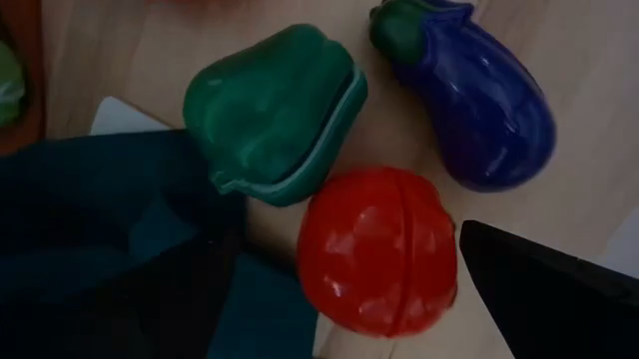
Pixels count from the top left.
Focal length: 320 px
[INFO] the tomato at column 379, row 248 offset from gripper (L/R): Right by 5 mm
